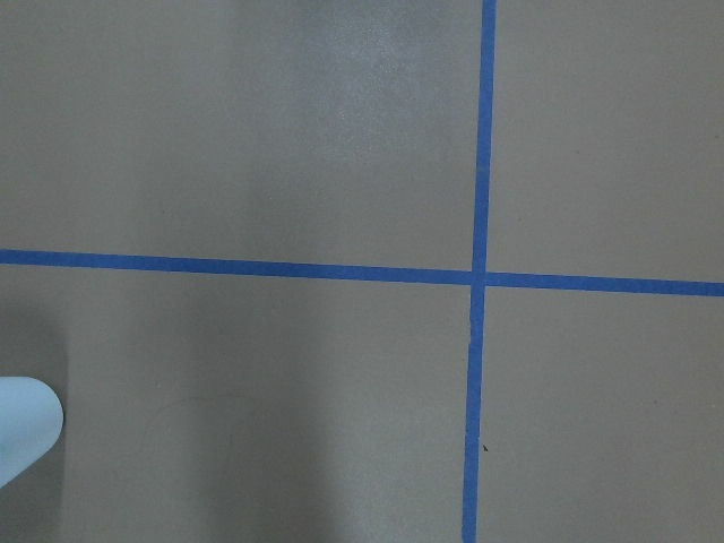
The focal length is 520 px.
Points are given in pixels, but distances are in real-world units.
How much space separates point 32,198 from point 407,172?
270mm

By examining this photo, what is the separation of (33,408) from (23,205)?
5.77 inches

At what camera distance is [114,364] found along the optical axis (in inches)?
14.46

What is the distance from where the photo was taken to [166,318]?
1.211 ft

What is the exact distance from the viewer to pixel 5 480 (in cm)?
28.7

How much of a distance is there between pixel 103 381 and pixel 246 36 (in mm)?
267

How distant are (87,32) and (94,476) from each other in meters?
0.319

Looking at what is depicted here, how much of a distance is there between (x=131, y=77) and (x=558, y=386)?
0.377 metres

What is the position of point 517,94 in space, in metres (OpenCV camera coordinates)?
(0.112, -0.127, 0.377)

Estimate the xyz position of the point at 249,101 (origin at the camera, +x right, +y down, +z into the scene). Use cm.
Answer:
(-8.1, -12.2, 37.7)

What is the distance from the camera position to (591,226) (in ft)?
1.221

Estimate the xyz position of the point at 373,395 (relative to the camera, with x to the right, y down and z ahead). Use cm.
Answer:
(0.8, 8.8, 36.6)

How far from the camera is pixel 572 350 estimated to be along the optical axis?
1.207 feet

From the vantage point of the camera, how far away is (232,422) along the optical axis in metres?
0.365

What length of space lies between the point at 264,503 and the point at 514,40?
0.375 metres

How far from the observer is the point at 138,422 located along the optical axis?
36.5cm

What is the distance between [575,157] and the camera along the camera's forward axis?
375 millimetres

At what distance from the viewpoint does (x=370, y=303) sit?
370mm
